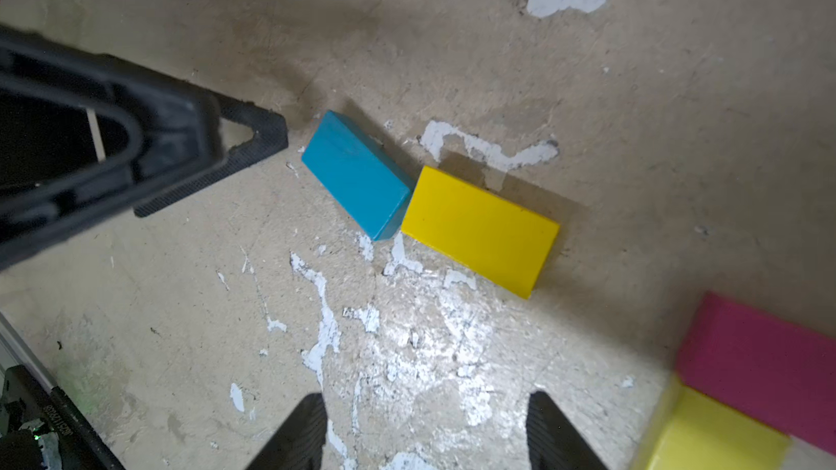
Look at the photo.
fingertips to the grey-blue block at <344, 158> under 6.2 centimetres? Answer yes or no. No.
For the TCP to reach the yellow block at <484, 231>, what translation is needed in the TCP frame, in cm? Right: 2.4 centimetres, up: 2.1 centimetres, forward: 5.9 centimetres.
Should the end effector go left or right so it's aligned with the pink block at <832, 395>? Right.
Estimate depth: the pink block at <832, 395>. [cm] 9.8 centimetres.
